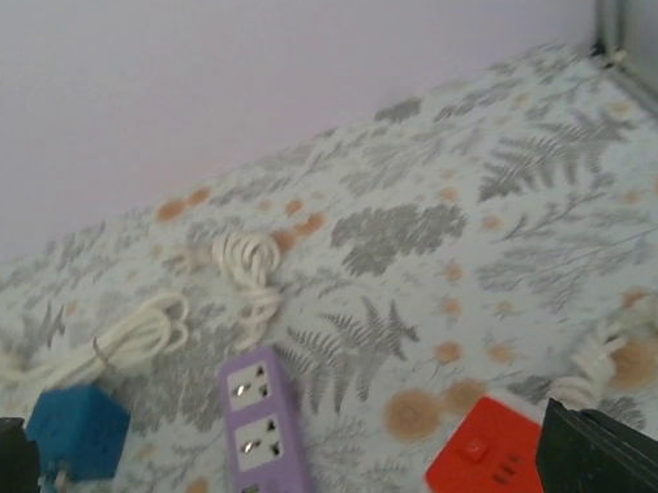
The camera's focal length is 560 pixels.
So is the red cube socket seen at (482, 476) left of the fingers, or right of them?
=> right
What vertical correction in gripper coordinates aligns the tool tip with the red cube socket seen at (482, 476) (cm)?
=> down by 14.8
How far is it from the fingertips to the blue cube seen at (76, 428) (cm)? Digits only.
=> 39.5
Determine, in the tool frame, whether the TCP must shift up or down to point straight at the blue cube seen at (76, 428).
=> down
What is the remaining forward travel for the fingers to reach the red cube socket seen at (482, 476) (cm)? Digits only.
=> 13.1
